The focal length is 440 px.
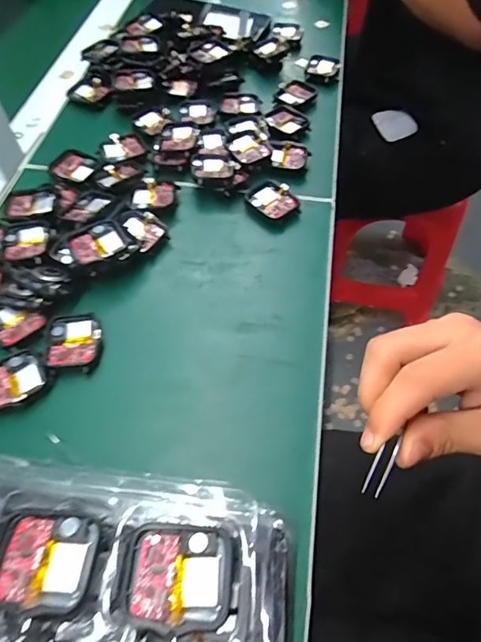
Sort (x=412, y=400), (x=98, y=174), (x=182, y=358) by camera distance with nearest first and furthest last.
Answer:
(x=412, y=400) → (x=182, y=358) → (x=98, y=174)

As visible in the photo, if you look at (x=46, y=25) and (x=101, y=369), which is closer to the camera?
(x=101, y=369)

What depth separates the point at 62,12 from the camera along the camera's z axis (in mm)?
1411

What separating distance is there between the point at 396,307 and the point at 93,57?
86.9 cm

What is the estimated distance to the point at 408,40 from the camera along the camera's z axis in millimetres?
640

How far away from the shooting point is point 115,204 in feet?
1.227

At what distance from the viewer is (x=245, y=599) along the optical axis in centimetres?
18.3

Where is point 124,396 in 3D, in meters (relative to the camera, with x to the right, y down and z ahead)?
(-0.078, 0.051, 0.298)

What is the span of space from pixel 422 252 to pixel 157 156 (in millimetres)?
1164

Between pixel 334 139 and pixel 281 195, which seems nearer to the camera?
pixel 281 195

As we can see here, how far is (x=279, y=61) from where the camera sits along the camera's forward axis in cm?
53.6

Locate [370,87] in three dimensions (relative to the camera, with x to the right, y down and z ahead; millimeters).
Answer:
(220, -397, 752)

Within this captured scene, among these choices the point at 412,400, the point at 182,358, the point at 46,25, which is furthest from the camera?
the point at 46,25

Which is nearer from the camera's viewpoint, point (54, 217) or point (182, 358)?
point (182, 358)

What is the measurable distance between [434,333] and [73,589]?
205 mm

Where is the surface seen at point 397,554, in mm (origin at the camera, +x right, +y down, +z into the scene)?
(128, 190, 362)

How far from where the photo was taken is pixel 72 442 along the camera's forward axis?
0.271 meters

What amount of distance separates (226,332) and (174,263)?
0.265 feet

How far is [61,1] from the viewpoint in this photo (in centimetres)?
139.2

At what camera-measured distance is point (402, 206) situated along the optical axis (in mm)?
817

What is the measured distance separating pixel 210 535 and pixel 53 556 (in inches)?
2.61

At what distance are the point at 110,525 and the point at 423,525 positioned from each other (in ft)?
0.921

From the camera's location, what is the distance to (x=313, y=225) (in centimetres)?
38.8
